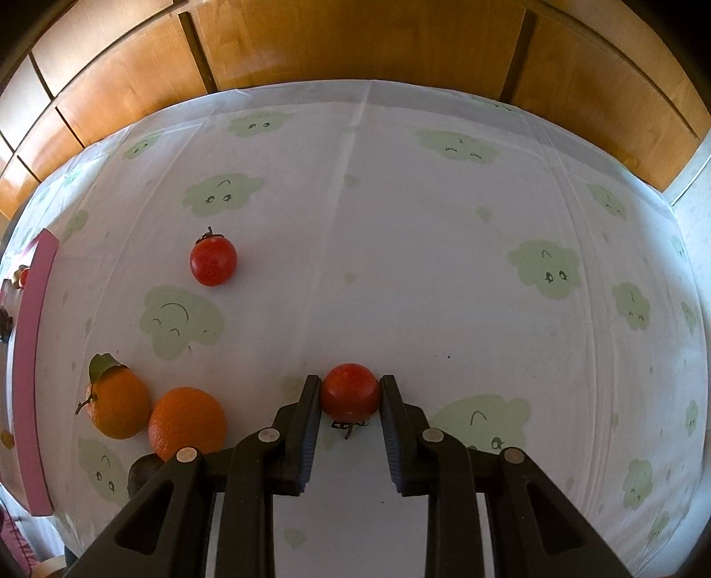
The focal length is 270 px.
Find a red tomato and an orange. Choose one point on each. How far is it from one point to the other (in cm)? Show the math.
Red tomato: pixel (349, 390), depth ≈ 10.7 cm
Orange: pixel (186, 418), depth ≈ 9.3 cm
Gap in the image plane ≈ 6.9 cm
Depth gap = 10.7 − 9.3 = 1.4 cm
Distance = √(gap in the image plane² + depth gap²) = √(6.9² + 1.4²) = 7.0 cm
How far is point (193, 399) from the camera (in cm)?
10.1
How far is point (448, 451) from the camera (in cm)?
6.9
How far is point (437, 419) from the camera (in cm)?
12.1
